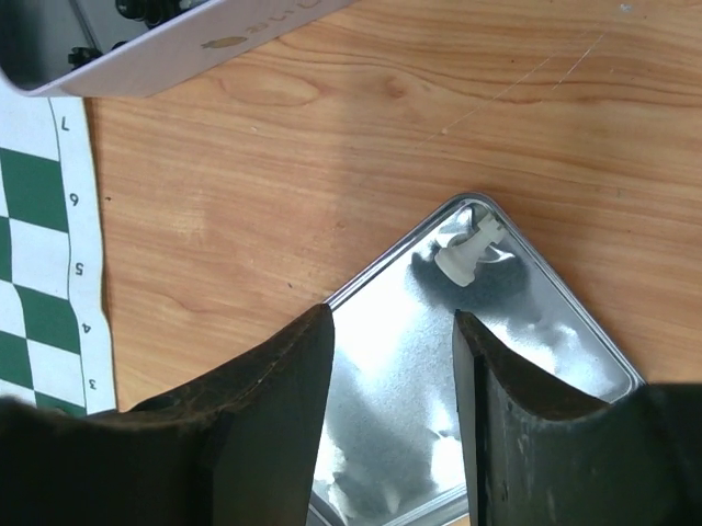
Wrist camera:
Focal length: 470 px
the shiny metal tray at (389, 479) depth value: 9.4 inches
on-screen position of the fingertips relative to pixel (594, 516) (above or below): above
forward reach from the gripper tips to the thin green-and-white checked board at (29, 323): 2.3 inches
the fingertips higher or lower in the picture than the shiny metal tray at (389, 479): higher
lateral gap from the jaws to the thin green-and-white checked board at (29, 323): 8.3 inches left
